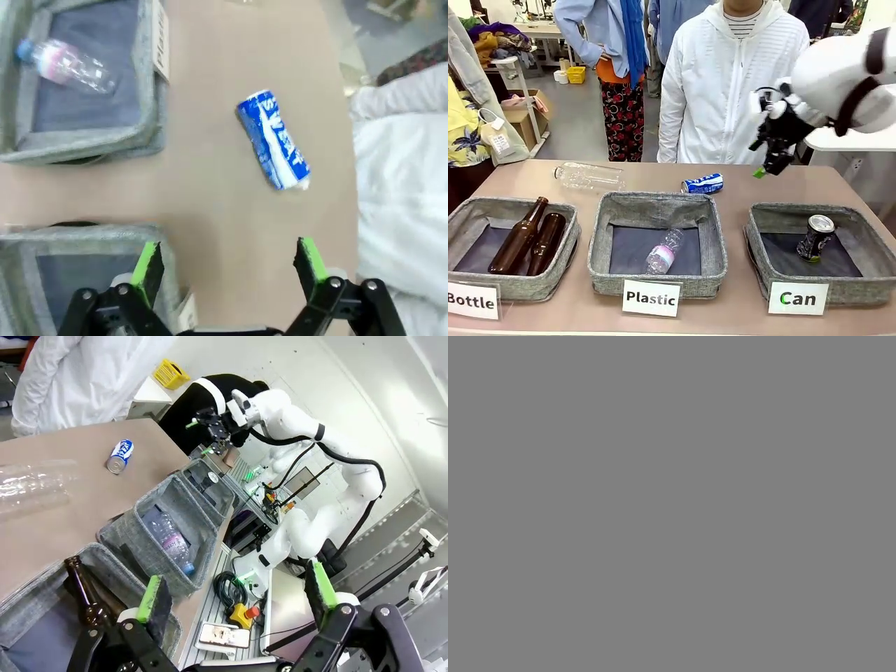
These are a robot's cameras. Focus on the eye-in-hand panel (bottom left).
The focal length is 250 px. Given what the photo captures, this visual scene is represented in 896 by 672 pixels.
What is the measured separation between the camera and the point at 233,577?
1.016m

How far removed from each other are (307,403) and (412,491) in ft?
6.771

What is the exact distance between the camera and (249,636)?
27.56 inches

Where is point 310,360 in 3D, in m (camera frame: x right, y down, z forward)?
(1.070, -1.828, 2.651)

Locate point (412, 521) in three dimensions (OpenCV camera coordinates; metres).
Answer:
(2.696, 0.191, 2.923)

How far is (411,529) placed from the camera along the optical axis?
284.2cm

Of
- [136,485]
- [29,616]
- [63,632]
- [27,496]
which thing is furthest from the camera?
[136,485]

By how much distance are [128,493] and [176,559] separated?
0.732 ft

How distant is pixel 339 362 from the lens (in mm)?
2580

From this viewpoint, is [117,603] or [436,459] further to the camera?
[436,459]

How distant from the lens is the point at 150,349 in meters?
0.689

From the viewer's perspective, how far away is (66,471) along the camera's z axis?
0.515m

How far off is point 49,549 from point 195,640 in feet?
1.629

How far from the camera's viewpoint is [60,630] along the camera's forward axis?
29.8 cm

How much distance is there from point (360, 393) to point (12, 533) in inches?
137.50

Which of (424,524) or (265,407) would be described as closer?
(265,407)

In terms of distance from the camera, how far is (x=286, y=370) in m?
2.775

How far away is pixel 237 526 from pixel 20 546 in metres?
2.400

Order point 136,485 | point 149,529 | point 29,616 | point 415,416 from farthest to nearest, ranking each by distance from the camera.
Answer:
1. point 415,416
2. point 136,485
3. point 149,529
4. point 29,616

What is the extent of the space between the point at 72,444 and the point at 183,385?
6.880 ft

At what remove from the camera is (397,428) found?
254.5 centimetres

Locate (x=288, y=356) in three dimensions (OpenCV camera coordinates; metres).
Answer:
(0.802, -1.871, 2.691)

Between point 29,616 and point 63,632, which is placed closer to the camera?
point 29,616
